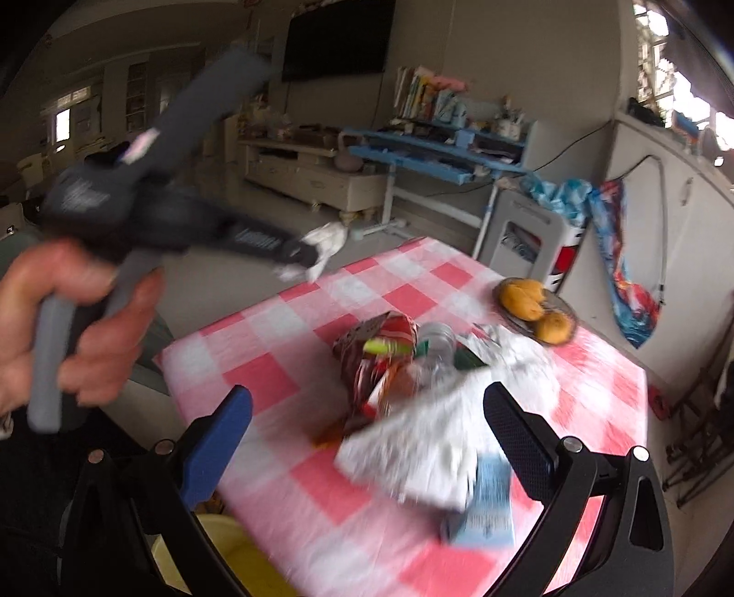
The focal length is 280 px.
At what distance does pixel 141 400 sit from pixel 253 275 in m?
0.804

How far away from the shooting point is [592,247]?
0.833 metres

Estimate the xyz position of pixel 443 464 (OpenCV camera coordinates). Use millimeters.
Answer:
(46, 94, 148)

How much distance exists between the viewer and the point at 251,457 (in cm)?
19.6

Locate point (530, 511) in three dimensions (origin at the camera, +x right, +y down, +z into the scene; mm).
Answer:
(144, 181, 169)

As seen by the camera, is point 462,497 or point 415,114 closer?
point 462,497

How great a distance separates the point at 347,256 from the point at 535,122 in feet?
3.650

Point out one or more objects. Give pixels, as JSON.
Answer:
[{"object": "yellow bin", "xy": [229, 542]}]

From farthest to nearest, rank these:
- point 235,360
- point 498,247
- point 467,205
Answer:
point 467,205 > point 498,247 > point 235,360

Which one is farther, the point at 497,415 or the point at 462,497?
the point at 462,497

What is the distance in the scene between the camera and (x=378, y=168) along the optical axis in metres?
1.529

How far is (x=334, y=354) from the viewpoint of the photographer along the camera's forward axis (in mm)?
295

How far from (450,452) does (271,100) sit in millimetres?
3042

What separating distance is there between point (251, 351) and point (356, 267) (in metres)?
0.214

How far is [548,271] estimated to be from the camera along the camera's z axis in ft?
3.109

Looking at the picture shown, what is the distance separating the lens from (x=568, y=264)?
3.128 ft

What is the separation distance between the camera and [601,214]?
72.9 cm

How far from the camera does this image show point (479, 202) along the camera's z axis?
128.1 cm
